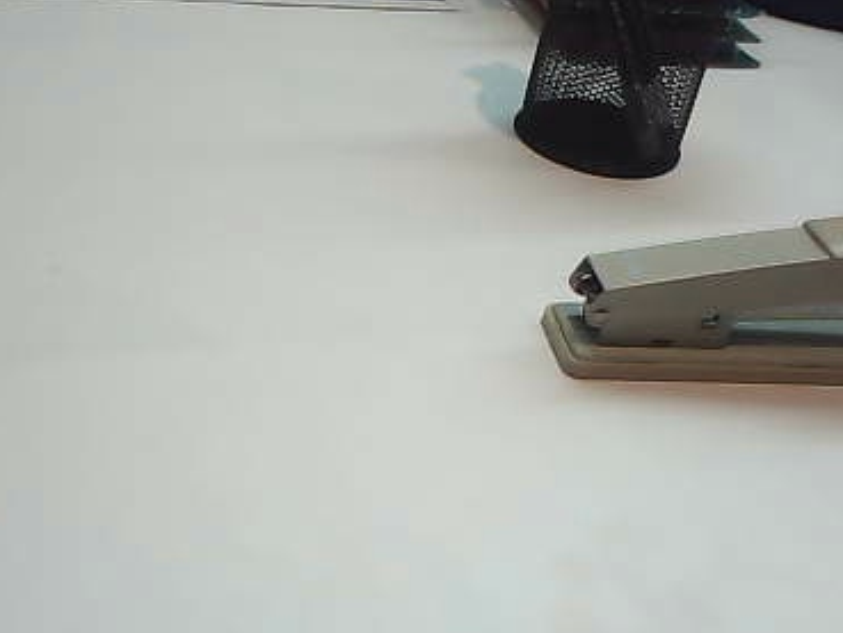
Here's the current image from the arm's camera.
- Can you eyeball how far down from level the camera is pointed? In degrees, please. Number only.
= 35
